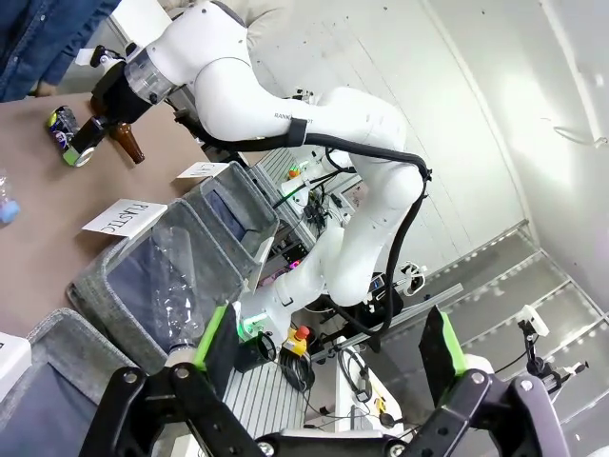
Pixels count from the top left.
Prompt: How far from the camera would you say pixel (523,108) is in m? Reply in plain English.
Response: The camera is 2.18 m from pixel (523,108).

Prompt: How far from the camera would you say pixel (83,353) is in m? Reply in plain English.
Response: The camera is 0.35 m from pixel (83,353).

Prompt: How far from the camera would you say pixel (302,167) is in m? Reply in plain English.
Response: The camera is 2.33 m from pixel (302,167).

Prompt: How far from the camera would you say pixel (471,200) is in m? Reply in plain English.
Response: The camera is 3.27 m from pixel (471,200).

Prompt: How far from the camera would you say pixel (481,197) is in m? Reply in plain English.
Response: The camera is 3.24 m from pixel (481,197).

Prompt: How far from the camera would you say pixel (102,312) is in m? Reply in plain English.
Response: The camera is 0.40 m from pixel (102,312).

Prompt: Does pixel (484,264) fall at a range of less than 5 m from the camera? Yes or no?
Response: yes

